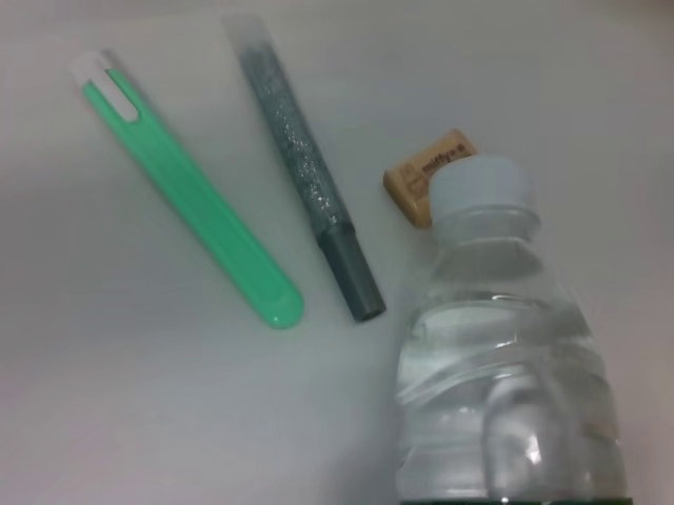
Query: At what distance from the camera does the knife at [189, 199] appear? No need to be exact.
Result: 22 centimeters.
Query: At what distance from the camera does point [74, 230] appear? No need to be exact.
Result: 22 centimeters.
Query: At what distance from the camera does point [257, 470] appear? No need to be exact.
Result: 20 centimeters.
Query: At what distance from the camera does the glue at [304, 178] appear? No need to be exact.
Result: 22 centimeters.
Query: At what distance from the camera does point [641, 484] appear? No need to be exact.
Result: 20 centimeters.
Query: At what distance from the camera does point [645, 426] appear? No need to be exact.
Result: 20 centimeters.
Query: 10 centimeters: is point [45, 340] farther than that from the camera? True or false?
Result: True.
